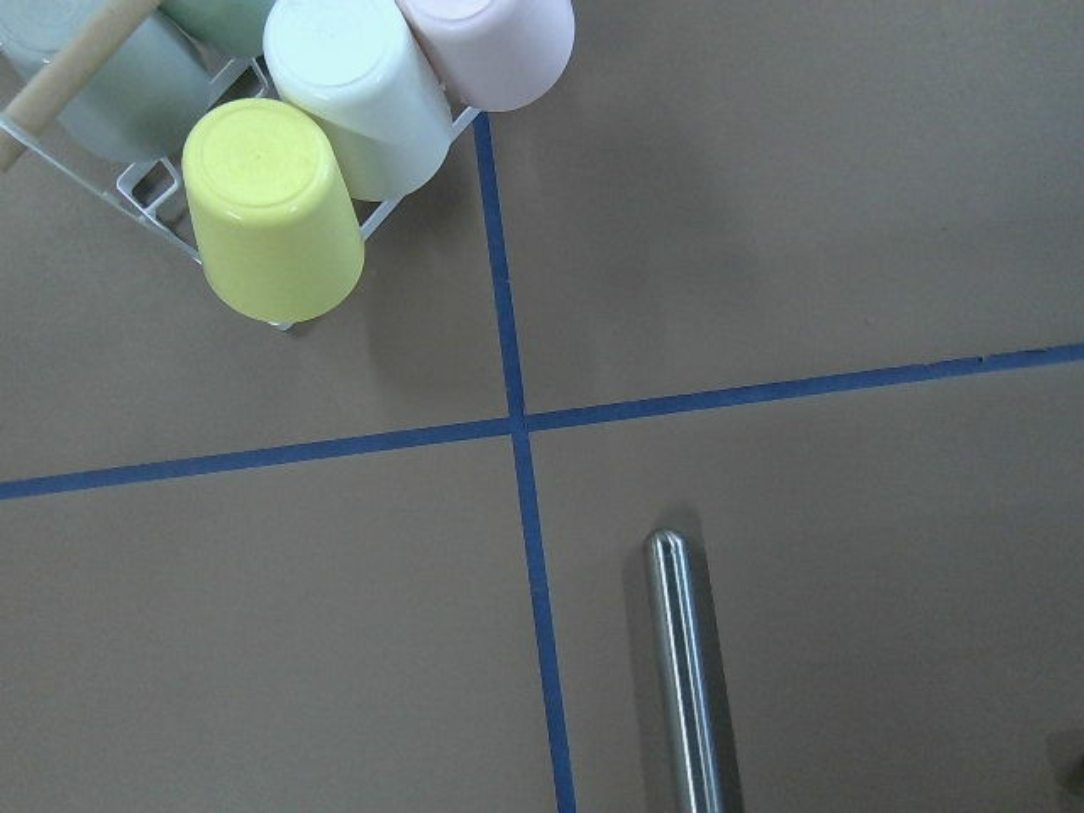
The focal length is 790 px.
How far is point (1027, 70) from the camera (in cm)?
46.4
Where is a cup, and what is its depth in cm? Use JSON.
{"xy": [268, 202], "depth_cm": 30.4}
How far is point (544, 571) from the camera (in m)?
0.439
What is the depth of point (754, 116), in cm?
46.5
